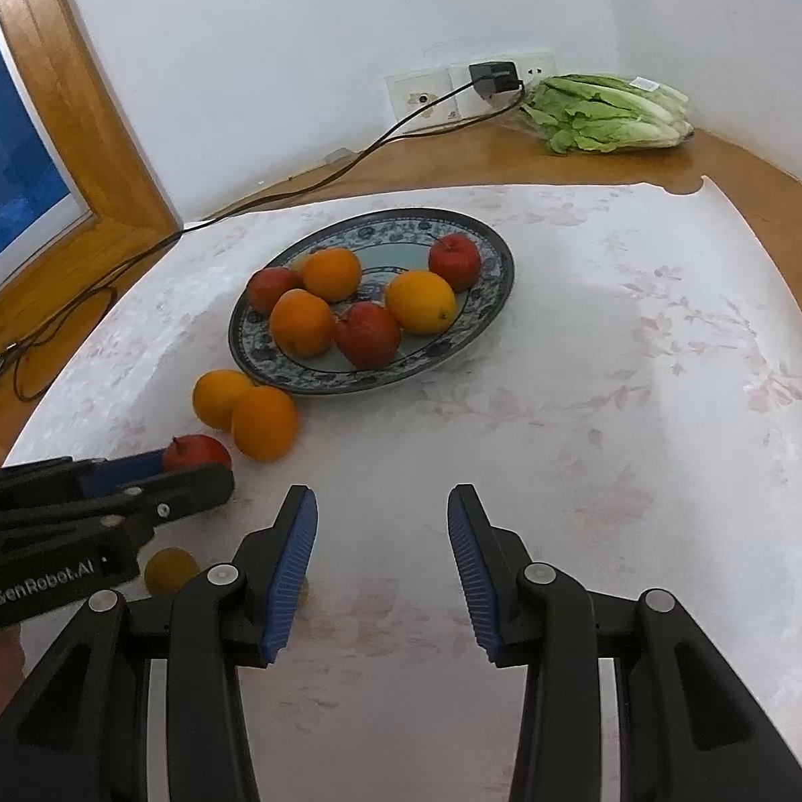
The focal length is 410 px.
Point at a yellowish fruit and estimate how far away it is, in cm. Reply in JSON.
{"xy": [418, 298], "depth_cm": 19.4}
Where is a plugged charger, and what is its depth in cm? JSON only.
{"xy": [497, 77], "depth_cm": 39.2}
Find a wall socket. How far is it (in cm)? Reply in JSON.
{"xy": [534, 65], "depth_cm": 44.0}
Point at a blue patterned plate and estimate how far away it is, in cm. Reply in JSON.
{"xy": [392, 241], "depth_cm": 28.4}
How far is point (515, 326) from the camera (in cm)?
20.9
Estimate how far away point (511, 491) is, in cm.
15.4
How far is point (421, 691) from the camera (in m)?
0.114
